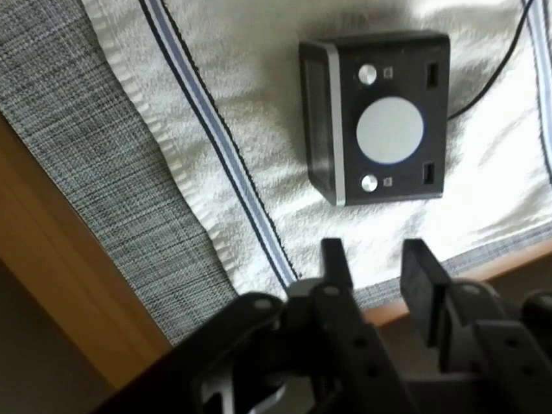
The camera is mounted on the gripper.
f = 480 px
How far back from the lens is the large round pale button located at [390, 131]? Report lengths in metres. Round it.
0.28 metres
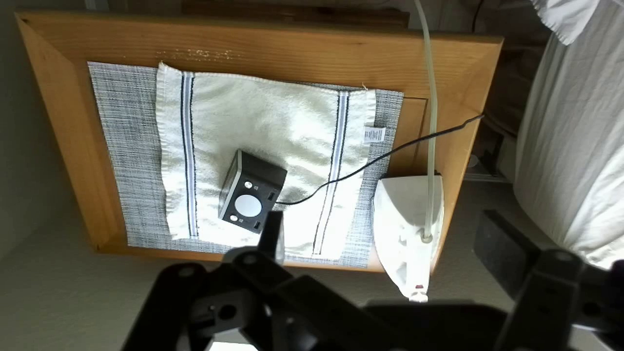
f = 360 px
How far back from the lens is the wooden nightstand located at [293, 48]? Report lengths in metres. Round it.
0.48 metres
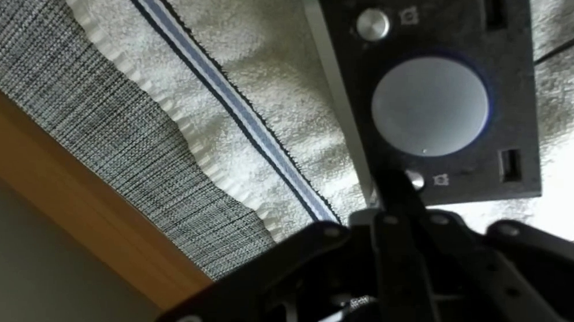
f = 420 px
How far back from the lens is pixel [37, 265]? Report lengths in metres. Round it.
0.35 metres
